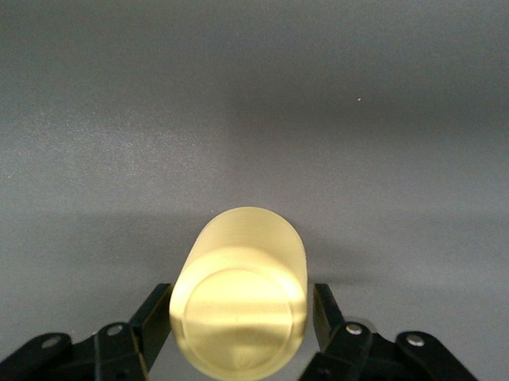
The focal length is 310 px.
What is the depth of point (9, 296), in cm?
20.7
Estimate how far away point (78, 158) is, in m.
0.20
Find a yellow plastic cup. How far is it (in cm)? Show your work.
Position in the image: (239, 301)
Opposite edges: (172, 294), (306, 294)
Size in the image = 306 − 172 = 134 px
Physical size ≈ 5.4 cm
Distance = focal length × physical size / size in the image = 310 × 5.4 / 134 = 12.5 cm
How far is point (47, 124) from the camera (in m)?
0.20
